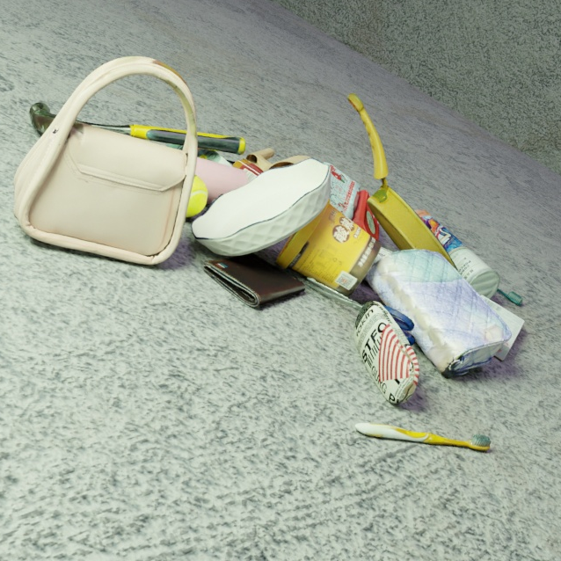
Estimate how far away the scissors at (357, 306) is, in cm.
110.1
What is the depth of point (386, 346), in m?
0.965
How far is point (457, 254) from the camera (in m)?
1.397
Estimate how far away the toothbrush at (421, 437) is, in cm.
90.4
